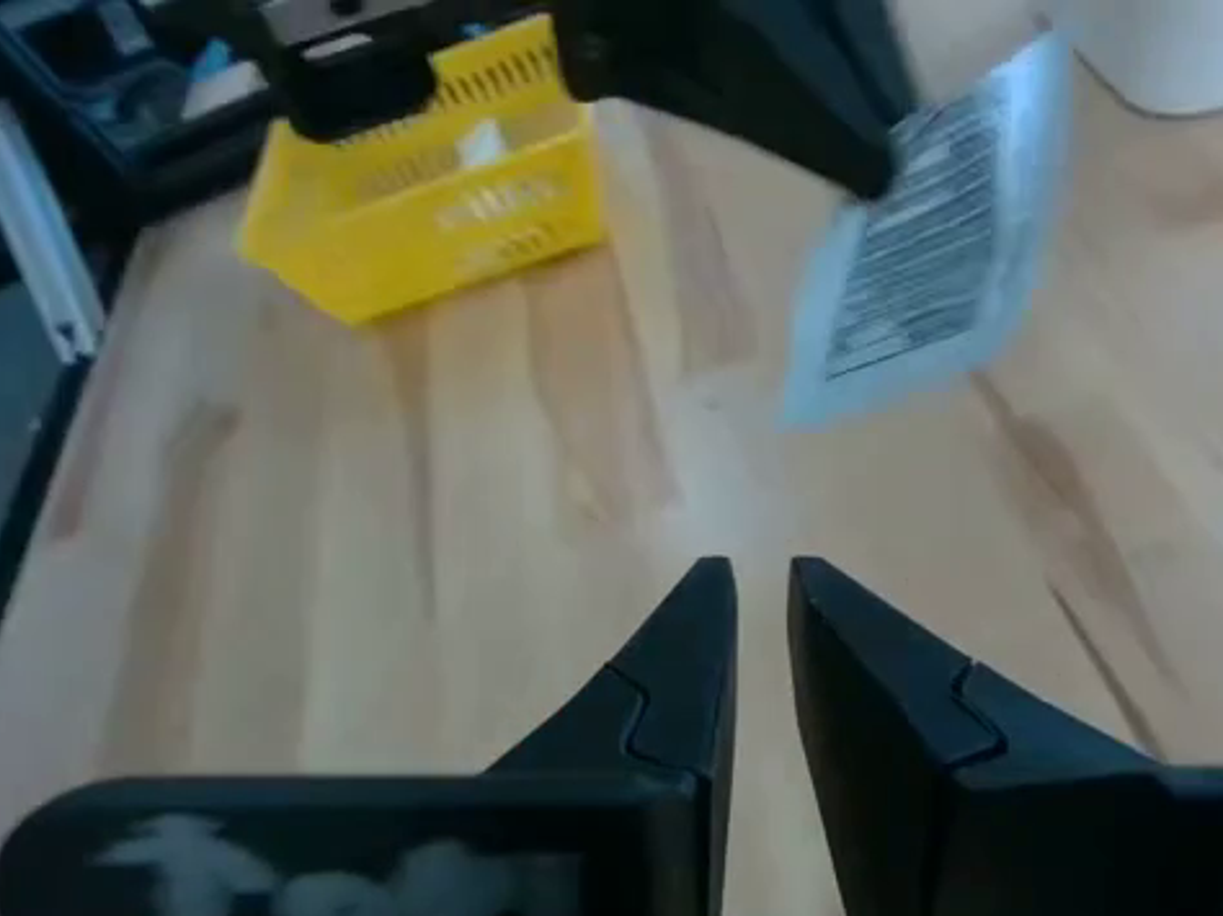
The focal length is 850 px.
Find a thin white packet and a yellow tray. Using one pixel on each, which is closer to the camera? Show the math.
Thin white packet: pixel (922, 272), depth: about 12.1 cm
Yellow tray: pixel (383, 223), depth: about 32.7 cm
Compare the depths: 12.1 < 32.7
Answer: thin white packet
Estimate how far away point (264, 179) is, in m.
0.361
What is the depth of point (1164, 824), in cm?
3.8
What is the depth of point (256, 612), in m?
0.292
